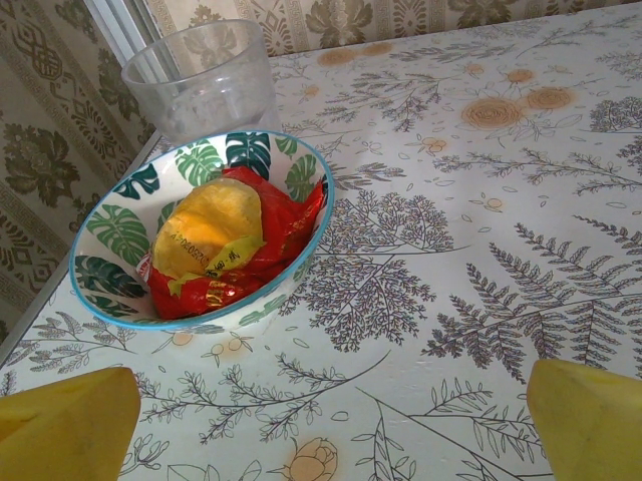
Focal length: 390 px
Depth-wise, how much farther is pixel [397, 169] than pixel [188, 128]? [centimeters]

Around 3.4 centimeters, I think.

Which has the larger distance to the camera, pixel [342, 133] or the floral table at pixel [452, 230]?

The more distant is pixel [342, 133].

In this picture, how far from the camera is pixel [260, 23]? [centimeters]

Close to 41.1 centimeters.

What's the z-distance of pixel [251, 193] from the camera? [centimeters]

Roughly 18.8 centimeters from the viewpoint.

